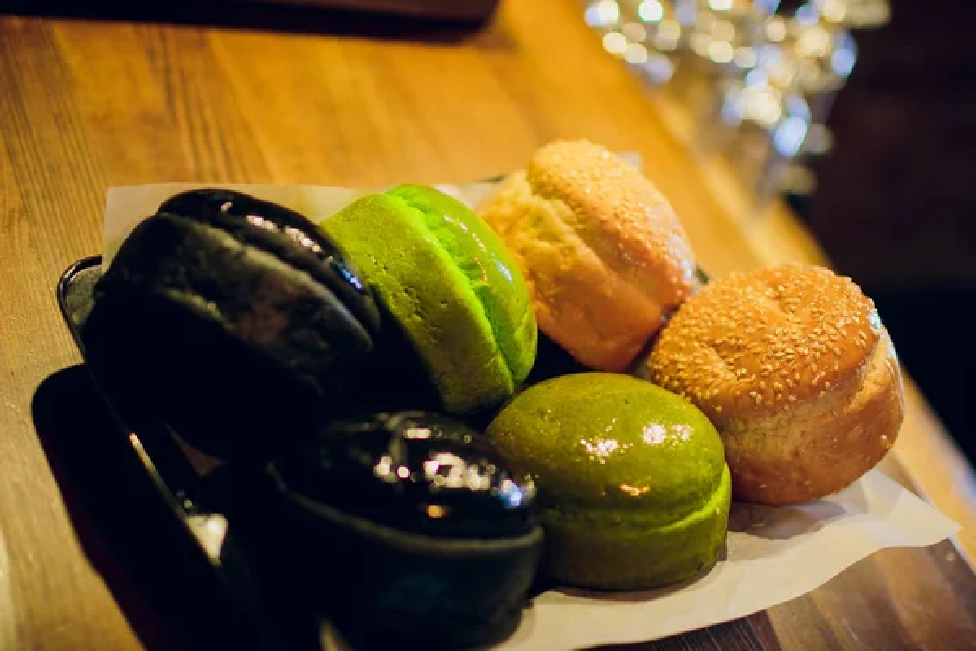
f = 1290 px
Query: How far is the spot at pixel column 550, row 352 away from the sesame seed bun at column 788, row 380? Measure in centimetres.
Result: 10.3
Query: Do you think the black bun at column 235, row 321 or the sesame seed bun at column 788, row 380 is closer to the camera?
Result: black bun
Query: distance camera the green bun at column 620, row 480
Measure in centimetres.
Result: 44.9
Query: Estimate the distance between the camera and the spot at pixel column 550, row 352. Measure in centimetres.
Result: 54.6
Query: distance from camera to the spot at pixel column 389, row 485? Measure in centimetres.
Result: 40.1
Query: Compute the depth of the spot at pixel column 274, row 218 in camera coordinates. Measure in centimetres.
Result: 43.8
